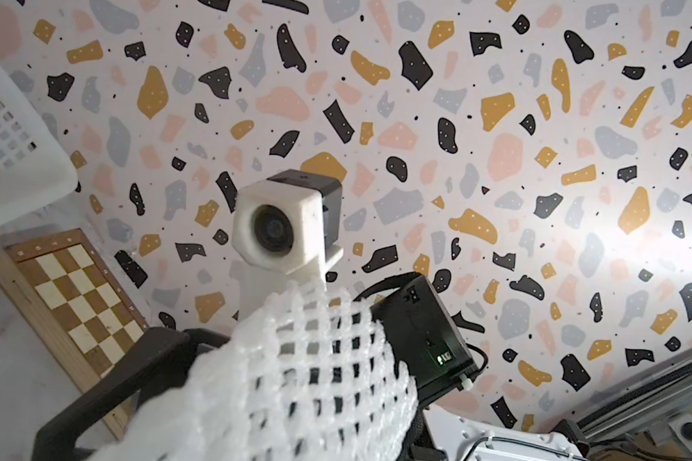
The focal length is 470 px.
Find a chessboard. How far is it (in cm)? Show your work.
Position in the image: (55, 280)
Opposite edges: (33, 327), (110, 272)
Apparent size = √((110 − 33)² + (327 − 272)²) = 95 px
Real size ≈ 10.7 cm
Distance = focal length × real size / apparent size = 470 × 10.7 / 95 = 52.9 cm
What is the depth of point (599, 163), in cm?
66.3
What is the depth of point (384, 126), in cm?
65.4
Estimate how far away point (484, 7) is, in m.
0.615
